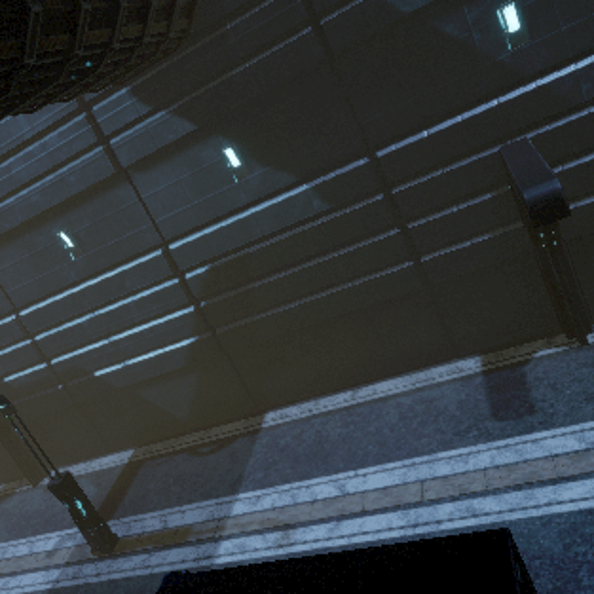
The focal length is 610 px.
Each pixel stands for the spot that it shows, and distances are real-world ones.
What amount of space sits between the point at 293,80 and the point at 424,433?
28.7 ft

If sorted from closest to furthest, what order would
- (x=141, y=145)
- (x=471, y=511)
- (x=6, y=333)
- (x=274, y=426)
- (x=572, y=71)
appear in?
(x=471, y=511), (x=572, y=71), (x=141, y=145), (x=274, y=426), (x=6, y=333)

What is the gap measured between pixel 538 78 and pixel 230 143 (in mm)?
6874

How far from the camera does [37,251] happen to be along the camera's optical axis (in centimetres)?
1752

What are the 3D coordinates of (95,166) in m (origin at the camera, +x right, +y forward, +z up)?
(-5.48, 15.82, 3.52)

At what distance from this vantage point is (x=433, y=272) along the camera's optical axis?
1570cm

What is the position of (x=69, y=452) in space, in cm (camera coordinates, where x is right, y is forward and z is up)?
(-834, 2095, -567)

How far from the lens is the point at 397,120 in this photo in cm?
1449

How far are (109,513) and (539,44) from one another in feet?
52.3

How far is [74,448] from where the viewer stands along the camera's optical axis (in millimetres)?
20803

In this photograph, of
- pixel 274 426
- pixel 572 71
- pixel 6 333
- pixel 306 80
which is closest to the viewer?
pixel 572 71

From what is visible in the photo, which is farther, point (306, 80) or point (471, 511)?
point (306, 80)

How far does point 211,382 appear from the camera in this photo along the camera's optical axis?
60.8 ft

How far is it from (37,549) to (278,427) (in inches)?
318

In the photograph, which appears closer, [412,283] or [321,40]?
[321,40]

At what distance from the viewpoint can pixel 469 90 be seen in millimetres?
14026

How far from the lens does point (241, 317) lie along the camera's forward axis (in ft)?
56.5

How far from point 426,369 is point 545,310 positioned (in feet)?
10.6

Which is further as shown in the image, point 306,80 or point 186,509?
point 186,509

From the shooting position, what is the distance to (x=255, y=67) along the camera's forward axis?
1421cm

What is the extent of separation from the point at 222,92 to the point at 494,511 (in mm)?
10728

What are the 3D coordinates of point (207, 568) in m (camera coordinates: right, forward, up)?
(-2.06, 13.32, -6.10)

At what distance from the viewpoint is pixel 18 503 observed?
20.1m
